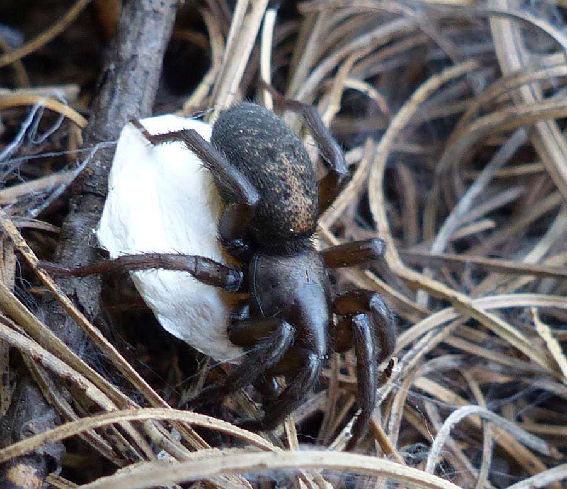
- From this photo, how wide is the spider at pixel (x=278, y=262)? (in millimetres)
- 23 millimeters
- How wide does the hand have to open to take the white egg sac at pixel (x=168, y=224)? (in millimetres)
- 8 millimeters
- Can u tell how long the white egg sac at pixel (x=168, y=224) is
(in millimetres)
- 16 millimeters
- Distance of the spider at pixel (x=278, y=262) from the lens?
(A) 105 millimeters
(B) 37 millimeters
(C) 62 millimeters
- (C)
